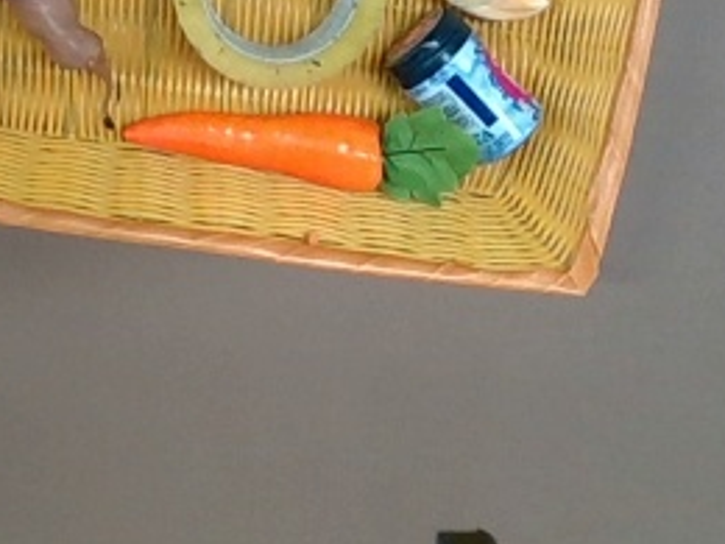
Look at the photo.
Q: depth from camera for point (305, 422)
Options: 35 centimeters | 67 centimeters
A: 67 centimeters
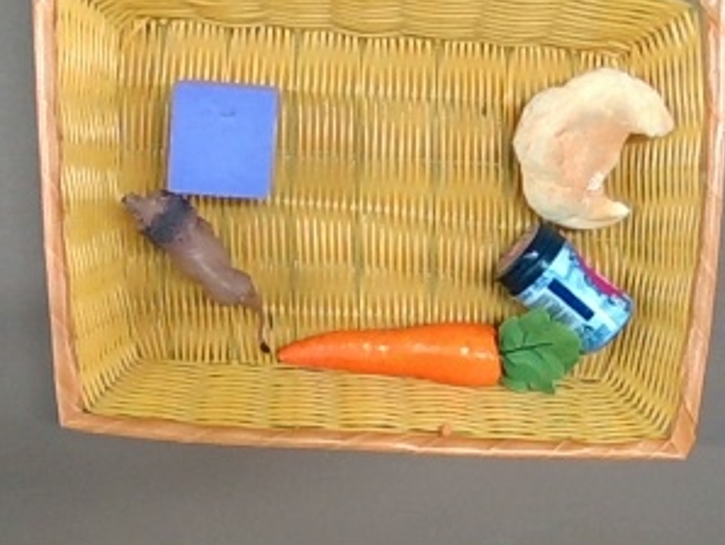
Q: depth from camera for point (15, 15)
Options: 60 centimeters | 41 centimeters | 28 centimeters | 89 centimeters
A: 60 centimeters
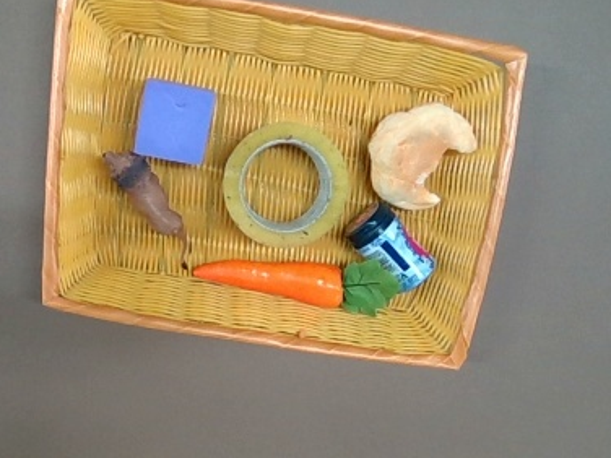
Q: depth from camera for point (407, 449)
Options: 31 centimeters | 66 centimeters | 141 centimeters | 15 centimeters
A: 66 centimeters
